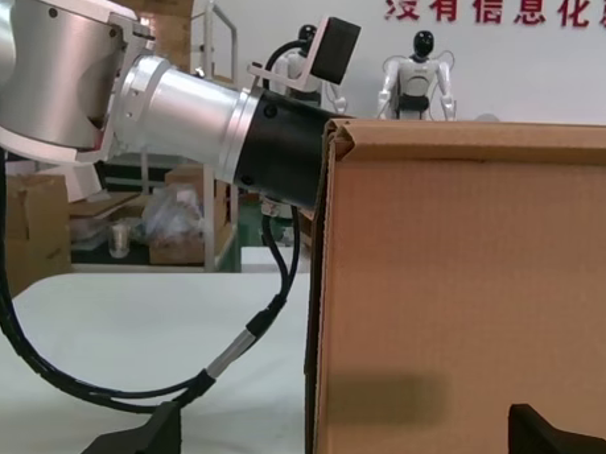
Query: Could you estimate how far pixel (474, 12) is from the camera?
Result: Looks like 4.12 m.
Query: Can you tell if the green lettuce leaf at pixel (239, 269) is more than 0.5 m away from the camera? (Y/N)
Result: I can't tell, because I don't see any green lettuce leaf.
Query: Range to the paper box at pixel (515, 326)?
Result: Depth: 0.21 m.
